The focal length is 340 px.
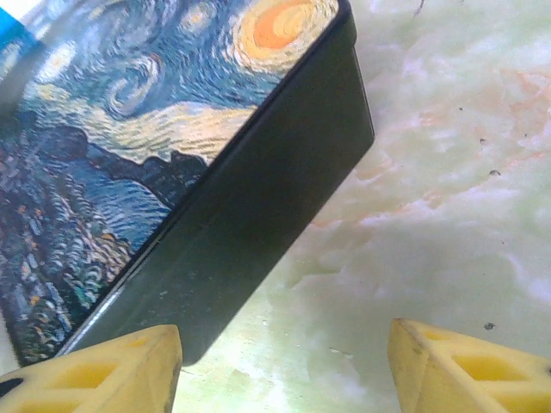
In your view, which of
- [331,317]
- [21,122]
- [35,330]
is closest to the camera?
[35,330]

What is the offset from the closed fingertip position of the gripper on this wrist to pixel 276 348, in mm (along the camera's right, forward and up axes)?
(-2, 75, -35)

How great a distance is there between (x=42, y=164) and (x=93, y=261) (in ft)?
0.243

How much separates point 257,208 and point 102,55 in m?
0.123

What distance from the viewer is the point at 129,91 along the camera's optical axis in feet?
0.506

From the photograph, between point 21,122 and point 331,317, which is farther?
point 21,122

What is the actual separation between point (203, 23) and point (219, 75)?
0.038 m

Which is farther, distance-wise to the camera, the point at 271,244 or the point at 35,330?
the point at 271,244

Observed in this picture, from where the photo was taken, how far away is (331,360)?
6.14 inches

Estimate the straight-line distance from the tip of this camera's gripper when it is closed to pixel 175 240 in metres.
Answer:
0.054

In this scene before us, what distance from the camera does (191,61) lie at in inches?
5.65

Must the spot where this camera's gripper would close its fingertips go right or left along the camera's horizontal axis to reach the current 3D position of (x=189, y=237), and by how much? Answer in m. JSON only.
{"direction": "left", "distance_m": 0.035}

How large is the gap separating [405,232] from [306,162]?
61 millimetres

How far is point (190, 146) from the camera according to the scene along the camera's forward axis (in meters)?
0.123

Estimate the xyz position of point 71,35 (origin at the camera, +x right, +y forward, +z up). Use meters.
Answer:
(-0.129, 0.207, 0.107)

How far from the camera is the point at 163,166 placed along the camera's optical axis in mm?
124

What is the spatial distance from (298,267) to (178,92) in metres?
0.104

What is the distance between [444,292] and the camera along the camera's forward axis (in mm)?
149

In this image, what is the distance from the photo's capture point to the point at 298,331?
0.167 meters

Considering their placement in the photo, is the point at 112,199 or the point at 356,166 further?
the point at 356,166

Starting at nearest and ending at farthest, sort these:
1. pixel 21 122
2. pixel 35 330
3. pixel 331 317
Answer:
1. pixel 35 330
2. pixel 331 317
3. pixel 21 122

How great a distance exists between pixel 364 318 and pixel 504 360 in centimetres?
9.2

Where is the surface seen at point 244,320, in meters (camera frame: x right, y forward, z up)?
(-0.018, 0.180, -0.061)

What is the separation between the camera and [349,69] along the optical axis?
14.5cm

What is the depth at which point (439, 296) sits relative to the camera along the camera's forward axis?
0.489 ft

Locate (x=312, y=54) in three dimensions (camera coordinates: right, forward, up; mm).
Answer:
(13, 124, 57)

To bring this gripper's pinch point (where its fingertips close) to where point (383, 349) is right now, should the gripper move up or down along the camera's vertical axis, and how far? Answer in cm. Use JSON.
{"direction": "down", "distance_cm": 2.8}
